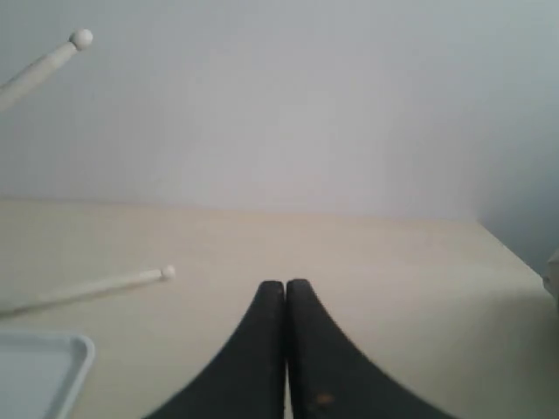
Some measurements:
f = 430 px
Prompt: Relative to the gripper, how far over to the left or right is the white tray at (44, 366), in inches? Tell me briefly.
Response: 8.2 inches left, more or less.

Prompt: What is the forward (approach-axis) distance from the jaw tips to the white tray, in inches? Tell me briefly.
Response: 8.2 inches.

Prompt: The white tray: how far above or below the gripper axis, as the wrist camera sees it, in inches? Answer in a sentence.
Response: That's 8.1 inches down, gripper frame.

